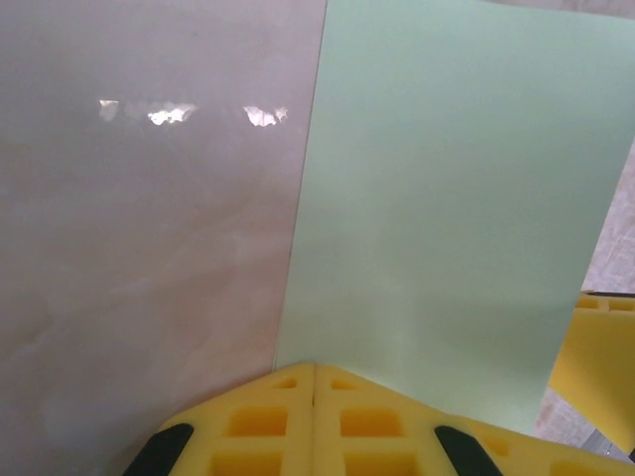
The distance from the camera to the spot at pixel column 301, row 329 is 8.6cm.
distance from the spot at pixel column 301, row 329 to the spot at pixel column 91, row 294 is roughly 4.4cm
The camera's distance to the spot at pixel column 622, row 283 is greater than its distance to the spot at pixel column 94, row 412 by 21.7cm.
From the viewpoint of this photo, the spot at pixel column 416, row 242 is 9.1cm away.
Measured point to point, the spot at pixel column 490, row 357 and the spot at pixel column 430, row 63 are 7.8cm apart.
The distance from the camera to the spot at pixel column 490, row 357 comes out to 10.7cm.
